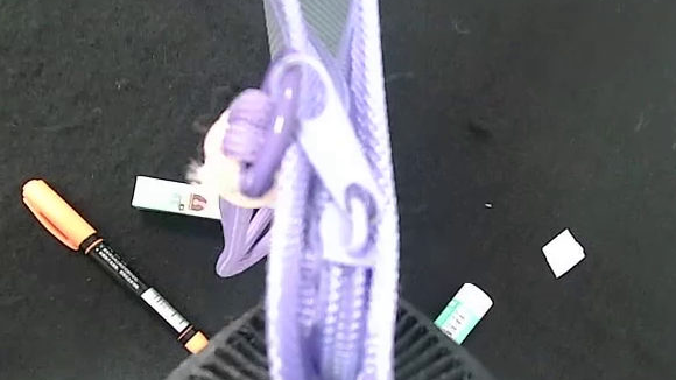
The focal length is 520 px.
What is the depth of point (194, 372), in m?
0.096
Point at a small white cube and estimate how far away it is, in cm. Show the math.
Pixel: (563, 251)
Edge pixels: (549, 264), (576, 242)
Apparent size = sqrt((576 - 549)**2 + (264 - 242)**2) = 35 px
Physical size ~ 2.4 cm
Depth = focal length * physical size / apparent size = 520 * 2.4 / 35 = 35.7 cm
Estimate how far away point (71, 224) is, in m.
0.278
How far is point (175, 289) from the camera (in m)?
0.294
